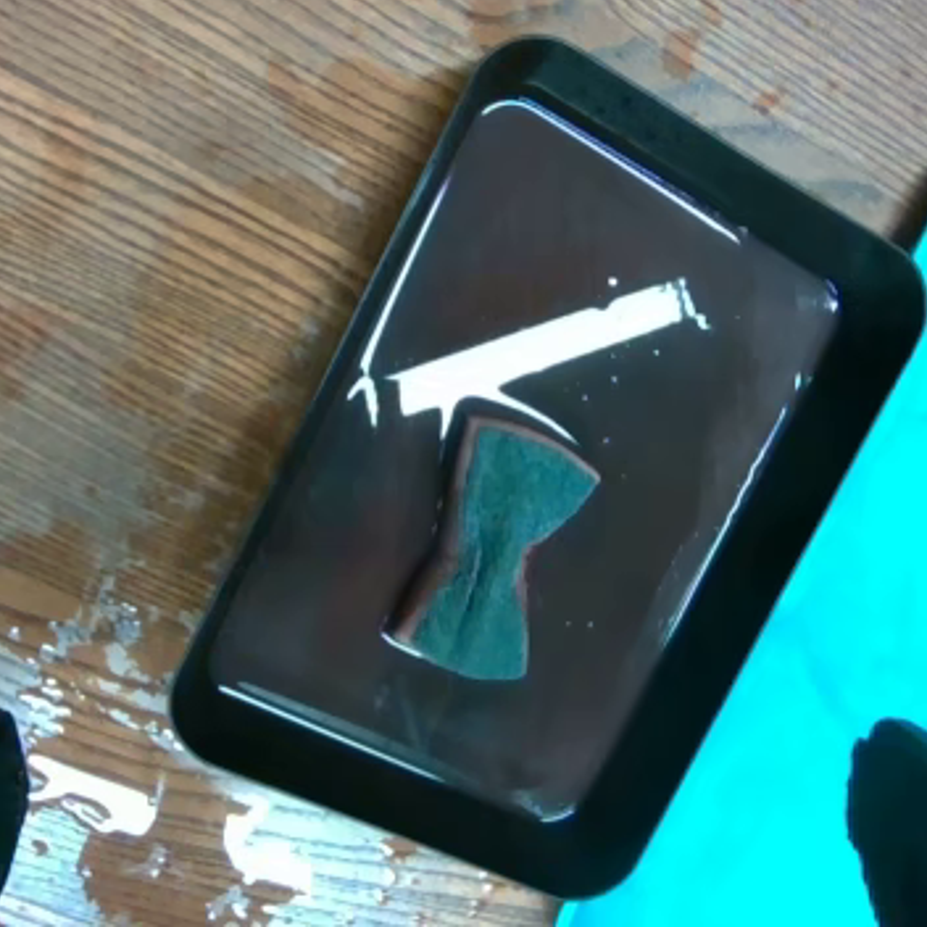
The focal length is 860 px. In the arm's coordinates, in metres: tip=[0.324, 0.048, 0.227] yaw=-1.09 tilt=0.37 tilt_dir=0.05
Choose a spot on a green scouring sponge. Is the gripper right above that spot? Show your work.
Green scouring sponge: at (522, 488)
Where the gripper would land: (339, 469)
Offset right in the image ≈ 0.063 m
Offset up in the image ≈ -0.004 m
Image right, in the arm's axes = (cos(yaw), sin(yaw)) = (cos(-1.09), sin(-1.09)) = (0.462, -0.887)
Image up, in the arm's axes = (-sin(yaw), cos(yaw)) = (0.887, 0.462)
Move = offset right · image right + offset up · image up = 0.063 · (0.462, -0.887) + (-0.004) · (0.887, 0.462) = (0.026, -0.058) m
New position = tip + move = (0.324, 0.048) + (0.026, -0.058) = (0.350, -0.010) m
Distance to move = √(0.026² + (-0.058)²) = 0.064 m
Lined up (within 0.02 m)? 0.064 ≥ 0.02, so no
